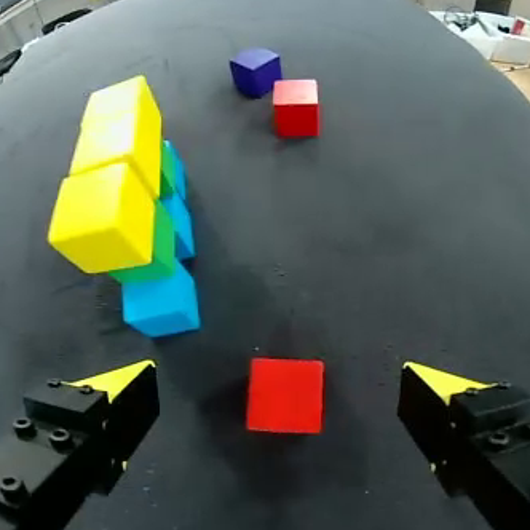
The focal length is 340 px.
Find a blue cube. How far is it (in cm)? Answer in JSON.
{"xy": [182, 222], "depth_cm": 18.8}
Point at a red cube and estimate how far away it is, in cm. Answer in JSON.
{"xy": [284, 390], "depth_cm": 12.8}
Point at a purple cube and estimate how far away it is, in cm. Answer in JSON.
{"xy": [256, 69], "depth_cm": 23.6}
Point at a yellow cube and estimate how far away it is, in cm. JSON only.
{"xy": [104, 214], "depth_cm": 10.2}
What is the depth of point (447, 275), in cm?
17.3
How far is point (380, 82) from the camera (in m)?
0.262
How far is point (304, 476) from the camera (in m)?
0.132
